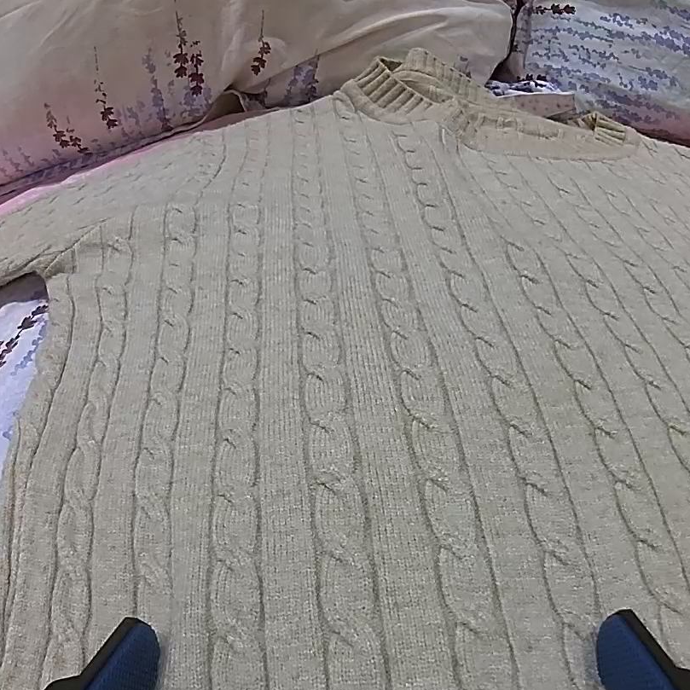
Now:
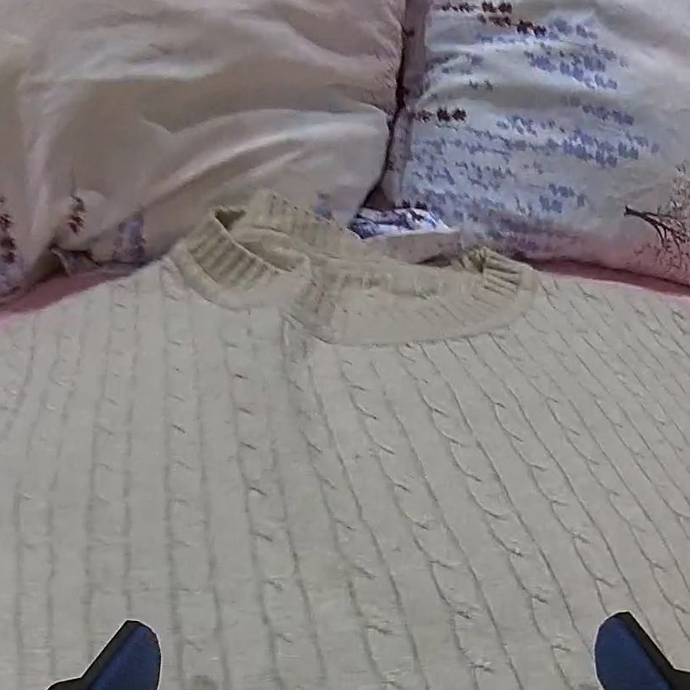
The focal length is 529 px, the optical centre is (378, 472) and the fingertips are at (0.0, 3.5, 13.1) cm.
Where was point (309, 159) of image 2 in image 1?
[452, 30]
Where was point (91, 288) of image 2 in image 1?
[272, 112]
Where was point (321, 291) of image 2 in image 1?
[466, 119]
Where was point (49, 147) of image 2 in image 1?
[243, 2]
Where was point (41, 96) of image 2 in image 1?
out of view
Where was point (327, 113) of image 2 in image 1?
[463, 0]
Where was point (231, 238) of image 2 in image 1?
[394, 76]
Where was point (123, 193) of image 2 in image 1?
[302, 42]
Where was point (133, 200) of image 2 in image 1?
[311, 47]
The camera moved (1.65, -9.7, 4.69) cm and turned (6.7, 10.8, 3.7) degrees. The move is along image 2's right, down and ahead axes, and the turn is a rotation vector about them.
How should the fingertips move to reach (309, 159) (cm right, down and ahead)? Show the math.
Same point in image 1: (452, 30)
Lens distortion: too large to triangulate
Depth ≈ 24.9 cm
Right of the camera ≈ -3.8 cm
Down from the camera ≈ -17.0 cm
Offset = (right, down, depth) − fingertips = (-3.8, -17.0, 24.9) − (0.0, 3.5, 13.1) = (-3.8, -20.5, 11.8) cm
Would closing now pinch that exact spot? no
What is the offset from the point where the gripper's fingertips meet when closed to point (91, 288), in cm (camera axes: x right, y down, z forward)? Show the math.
Same point in image 1: (272, 112)
Lens distortion: too large to triangulate
Depth ≈ 24.3 cm
Right of the camera ≈ -15.5 cm
Down from the camera ≈ -10.0 cm
Offset = (right, down, depth) − fingertips = (-15.5, -10.0, 24.3) − (0.0, 3.5, 13.1) = (-15.5, -13.5, 11.2) cm
Would closing now pinch that exact spot? no
